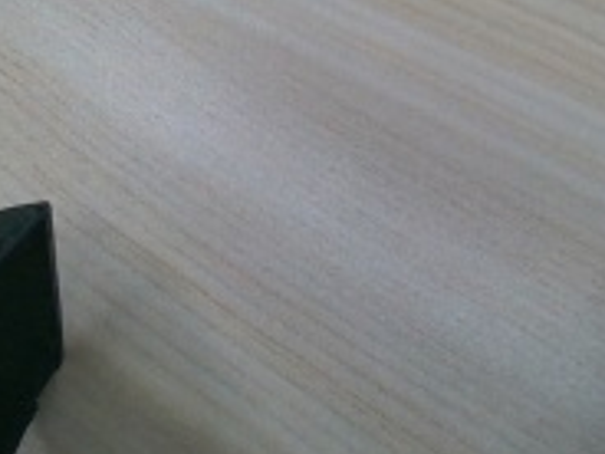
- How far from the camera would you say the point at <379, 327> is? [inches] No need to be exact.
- 4 inches from the camera.
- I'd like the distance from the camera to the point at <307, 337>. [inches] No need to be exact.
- About 4 inches from the camera.
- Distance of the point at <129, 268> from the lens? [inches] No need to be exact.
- It's 4 inches away.
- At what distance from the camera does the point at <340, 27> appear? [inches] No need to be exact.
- 5 inches or so.
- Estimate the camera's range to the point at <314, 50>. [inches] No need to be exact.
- Close to 5 inches.
